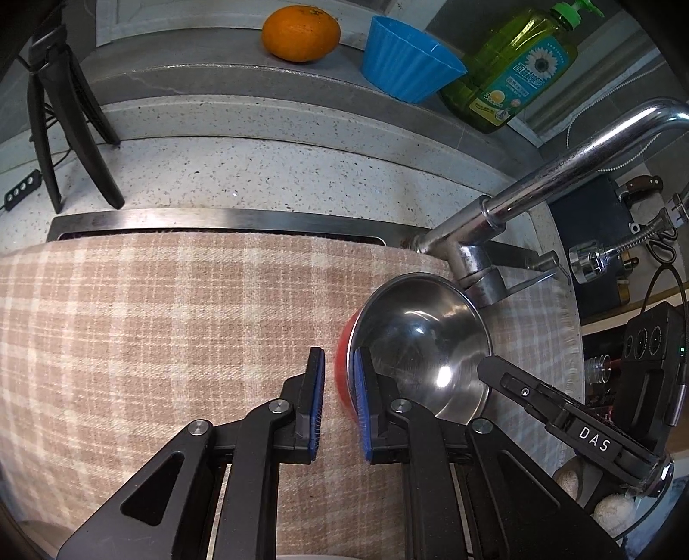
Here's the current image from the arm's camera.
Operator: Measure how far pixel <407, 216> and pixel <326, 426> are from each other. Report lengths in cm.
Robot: 23.3 centimetres
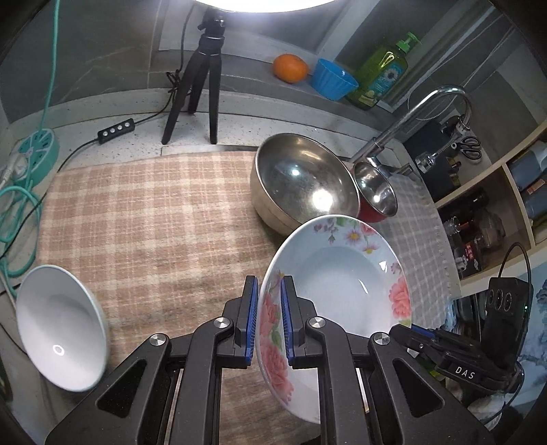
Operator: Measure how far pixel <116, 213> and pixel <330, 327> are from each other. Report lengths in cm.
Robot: 24.2 centimetres
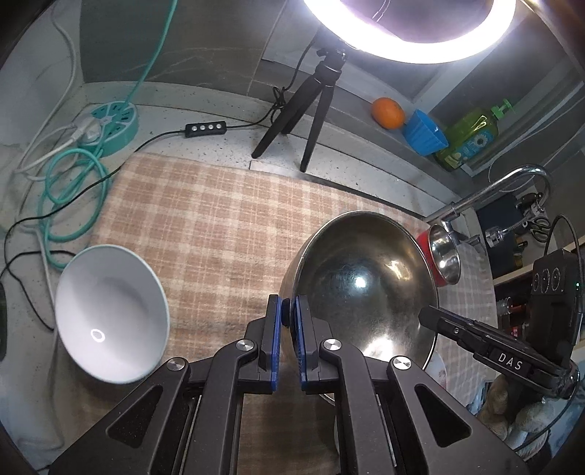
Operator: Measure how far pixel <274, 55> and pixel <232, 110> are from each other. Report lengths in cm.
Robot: 16.0 centimetres
